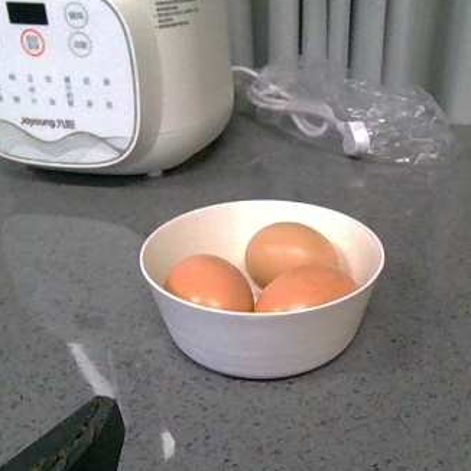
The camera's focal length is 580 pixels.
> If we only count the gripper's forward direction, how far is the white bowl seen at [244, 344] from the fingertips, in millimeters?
about 129 millimeters
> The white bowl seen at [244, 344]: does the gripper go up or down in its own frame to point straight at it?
down
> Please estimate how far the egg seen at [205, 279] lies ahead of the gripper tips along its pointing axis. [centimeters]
about 16.0 centimeters
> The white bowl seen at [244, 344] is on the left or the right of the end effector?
left
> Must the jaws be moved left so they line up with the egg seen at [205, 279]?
yes
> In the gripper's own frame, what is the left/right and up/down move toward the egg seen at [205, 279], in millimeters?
left by 52 millimeters, then down by 63 millimeters
